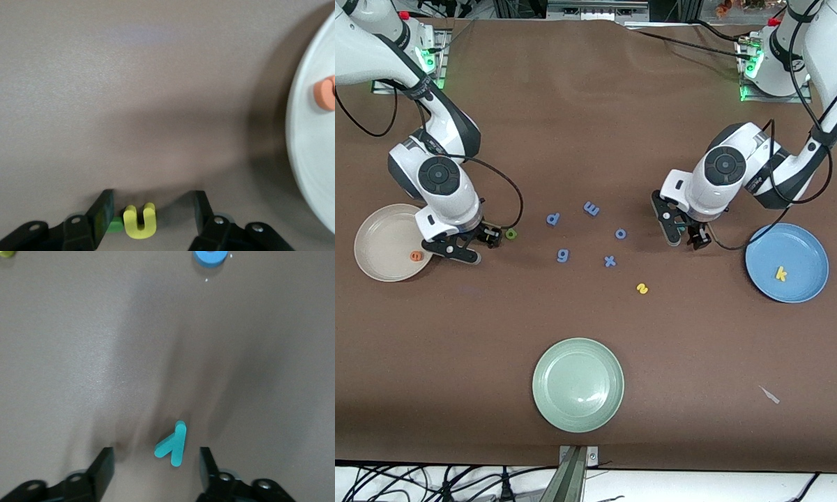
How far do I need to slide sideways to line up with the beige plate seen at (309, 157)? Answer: Maybe 0.116 meters to the right.
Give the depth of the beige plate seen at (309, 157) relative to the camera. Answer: That's 0.151 meters.
